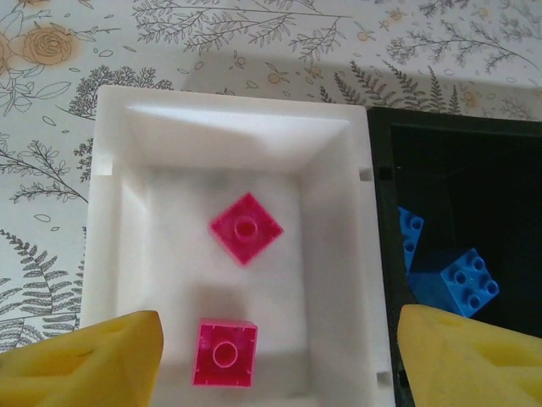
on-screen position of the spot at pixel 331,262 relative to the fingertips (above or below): Above.
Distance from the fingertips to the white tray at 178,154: 12 cm.
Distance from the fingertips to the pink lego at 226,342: 9 cm.
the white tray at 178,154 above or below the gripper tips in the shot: Above.
